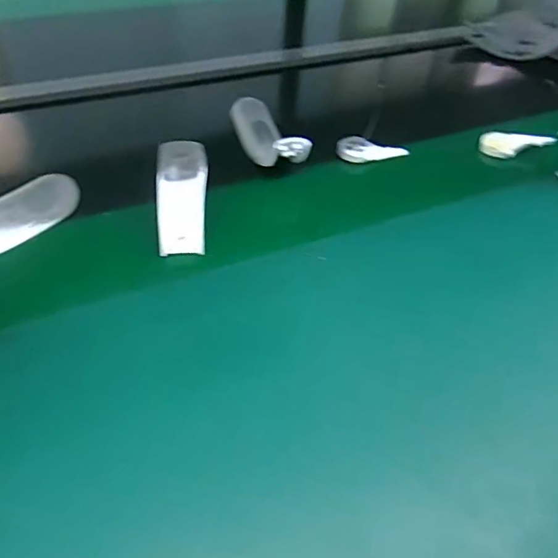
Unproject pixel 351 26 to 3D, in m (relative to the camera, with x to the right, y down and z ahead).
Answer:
(0.190, -0.662, 1.275)

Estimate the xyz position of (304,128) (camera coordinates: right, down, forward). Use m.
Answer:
(0.076, -0.445, 1.443)

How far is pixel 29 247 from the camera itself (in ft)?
1.666

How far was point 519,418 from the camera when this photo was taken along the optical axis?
567 mm

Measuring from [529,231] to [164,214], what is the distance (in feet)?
1.509

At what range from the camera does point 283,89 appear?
1438 millimetres

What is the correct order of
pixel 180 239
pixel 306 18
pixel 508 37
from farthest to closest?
1. pixel 306 18
2. pixel 508 37
3. pixel 180 239

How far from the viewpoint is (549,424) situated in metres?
0.542

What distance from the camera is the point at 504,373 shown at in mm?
591

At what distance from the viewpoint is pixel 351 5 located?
4.035 ft

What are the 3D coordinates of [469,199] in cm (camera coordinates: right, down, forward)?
(25.2, -10.5, 64.5)

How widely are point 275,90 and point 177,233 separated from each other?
3.470ft

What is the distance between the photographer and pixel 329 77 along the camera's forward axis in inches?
52.84

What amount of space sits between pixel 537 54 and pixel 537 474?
0.752 meters

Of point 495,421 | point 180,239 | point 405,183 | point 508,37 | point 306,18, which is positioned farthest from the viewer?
point 306,18

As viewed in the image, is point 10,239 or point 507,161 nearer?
point 10,239

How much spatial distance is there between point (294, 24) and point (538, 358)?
3.496ft

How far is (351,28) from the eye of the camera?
1.275m

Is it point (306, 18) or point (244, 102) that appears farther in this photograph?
point (306, 18)

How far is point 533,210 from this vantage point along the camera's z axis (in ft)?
2.096

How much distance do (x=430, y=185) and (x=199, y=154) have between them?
309 millimetres

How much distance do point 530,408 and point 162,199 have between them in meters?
0.476

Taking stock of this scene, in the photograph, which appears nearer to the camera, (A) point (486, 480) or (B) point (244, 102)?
(A) point (486, 480)
